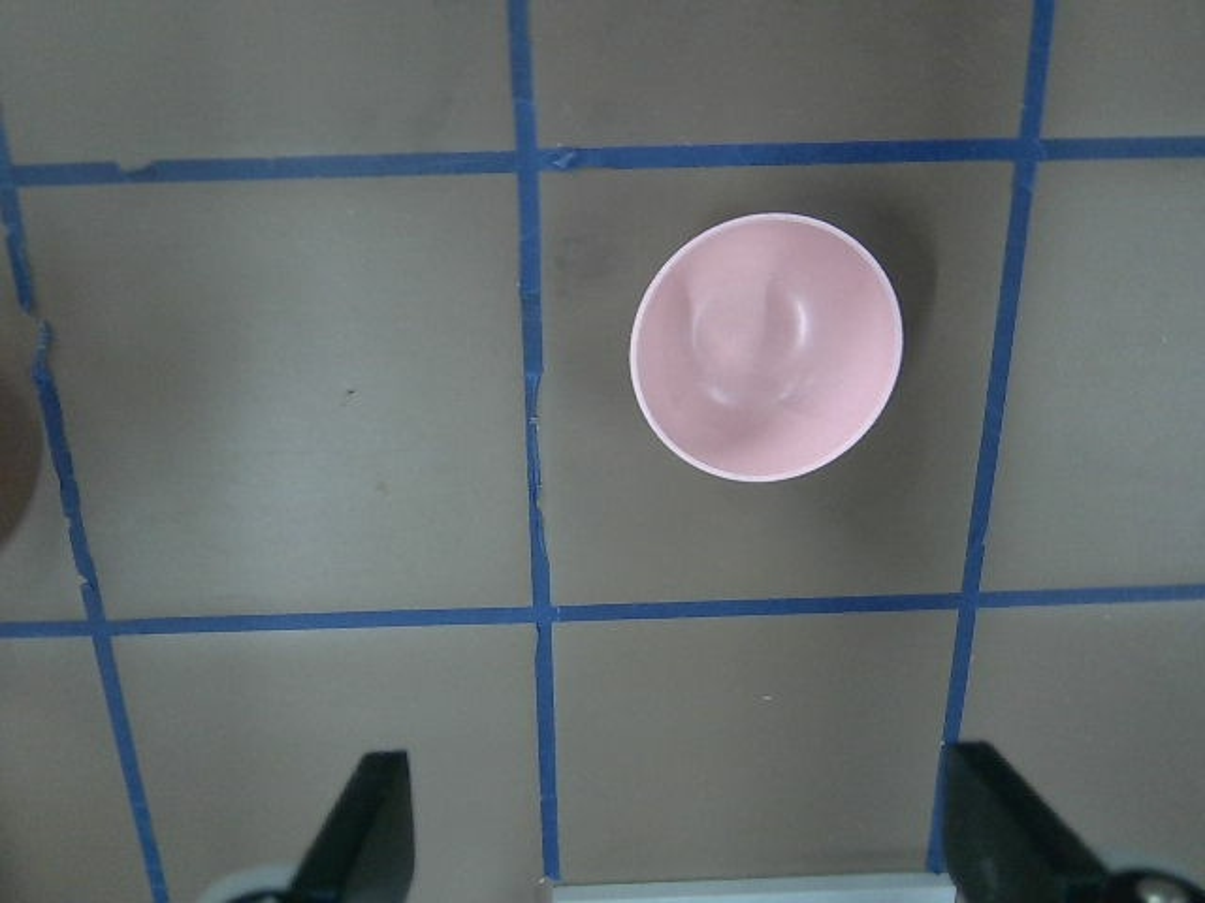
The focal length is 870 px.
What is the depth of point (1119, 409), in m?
0.451
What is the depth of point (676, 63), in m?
0.394
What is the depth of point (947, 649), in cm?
49.4
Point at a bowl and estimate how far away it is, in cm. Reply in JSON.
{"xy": [767, 333], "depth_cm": 43.1}
